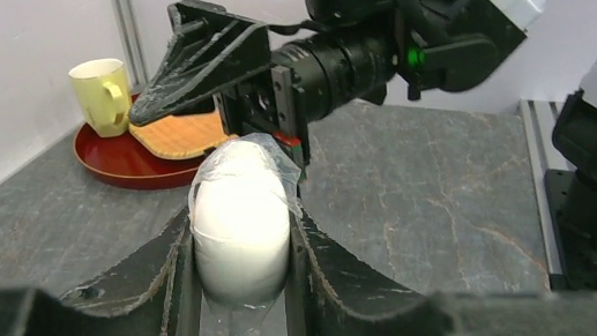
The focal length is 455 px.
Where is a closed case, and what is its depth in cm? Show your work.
Pixel: (240, 225)
Endpoints: (189, 208), (289, 227)
Size in pixels = √((289 − 189)² + (227 − 208)²) = 102 px
True size ≈ 2.6 cm
Depth = focal length × true size / size in pixels = 455 × 2.6 / 102 = 11.6 cm
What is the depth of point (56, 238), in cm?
54.7
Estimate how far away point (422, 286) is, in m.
0.434
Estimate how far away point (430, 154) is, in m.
0.622
